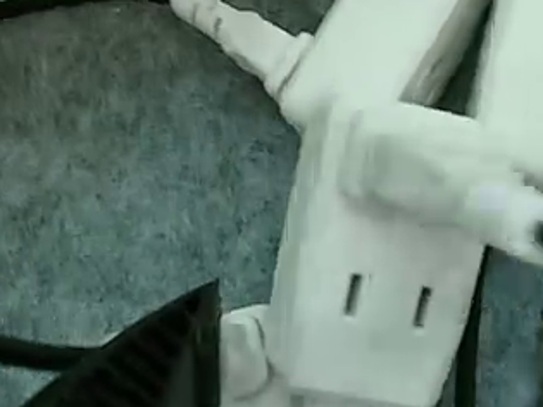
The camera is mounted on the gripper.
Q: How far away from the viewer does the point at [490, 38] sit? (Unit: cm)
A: 14.2 centimeters.
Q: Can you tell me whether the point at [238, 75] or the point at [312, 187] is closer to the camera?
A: The point at [312, 187].
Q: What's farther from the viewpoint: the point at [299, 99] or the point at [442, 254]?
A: The point at [299, 99].
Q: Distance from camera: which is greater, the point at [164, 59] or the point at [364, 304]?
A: The point at [164, 59].
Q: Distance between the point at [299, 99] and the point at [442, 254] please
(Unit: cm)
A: 4.1 centimeters.
